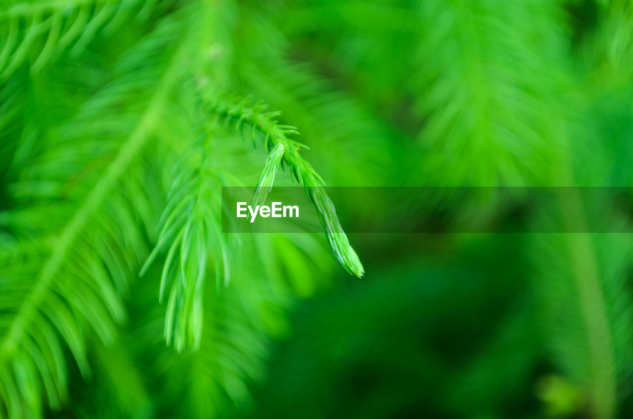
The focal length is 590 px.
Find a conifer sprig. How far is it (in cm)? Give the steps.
Position in the image: (296, 168)
Edges: (234, 98), (363, 272)
Size in the image = √((363 - 234)² + (272 - 98)²) = 217 px
Actual size ≈ 6.7 cm
Depth = focal length × actual size / size in the image = 590 × 6.7 / 217 = 18.2 cm
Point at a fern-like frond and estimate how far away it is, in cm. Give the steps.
Position in the image: (190, 246)
Edges: (180, 351), (201, 138)
Size in the image = √((201 - 180)² + (351 - 138)²) = 214 px
Actual size ≈ 7.3 cm
Depth = focal length × actual size / size in the image = 590 × 7.3 / 214 = 20.1 cm
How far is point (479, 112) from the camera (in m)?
0.283
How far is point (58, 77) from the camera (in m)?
0.290
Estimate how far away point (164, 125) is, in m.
0.269
